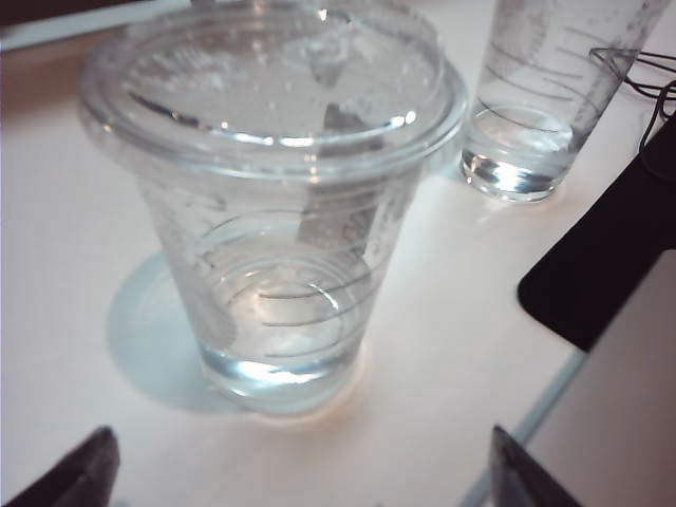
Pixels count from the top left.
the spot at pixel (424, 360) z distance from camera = 21.8 cm.
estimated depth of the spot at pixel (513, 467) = 8.5 cm.
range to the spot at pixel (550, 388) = 21.3 cm.
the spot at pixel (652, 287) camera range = 23.0 cm.
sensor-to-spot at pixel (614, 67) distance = 23.9 cm.
